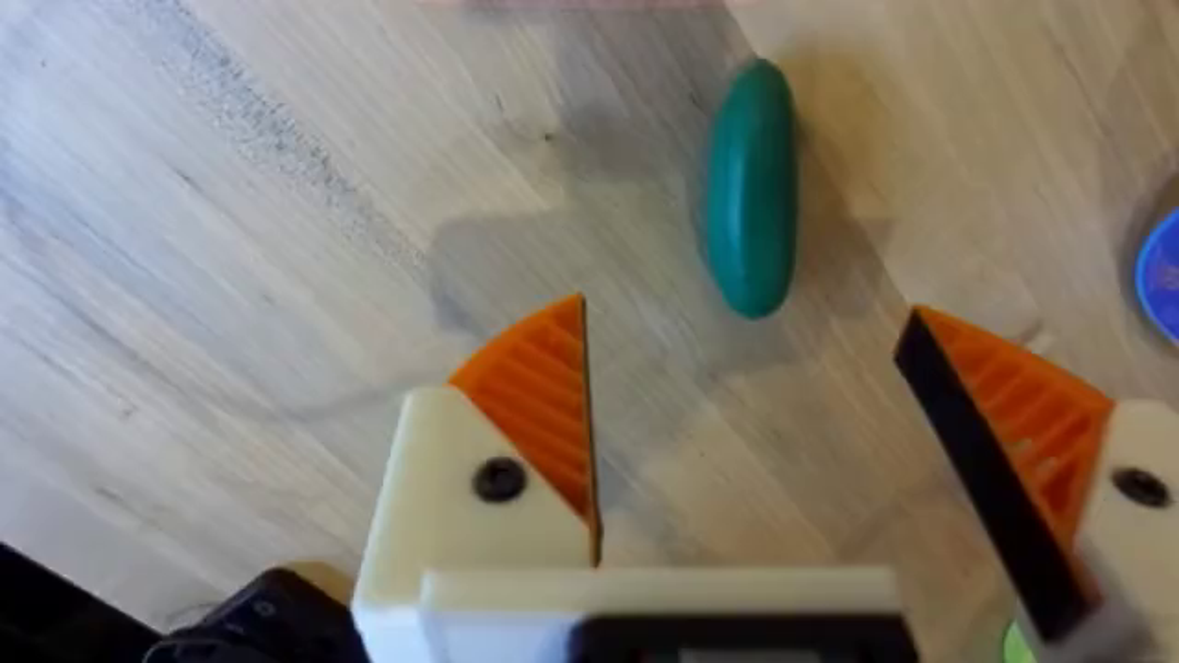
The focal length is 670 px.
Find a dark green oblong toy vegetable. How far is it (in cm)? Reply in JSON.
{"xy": [754, 188], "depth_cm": 22.9}
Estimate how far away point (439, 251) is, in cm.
25.6
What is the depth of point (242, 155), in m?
0.237
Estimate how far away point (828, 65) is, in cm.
25.1
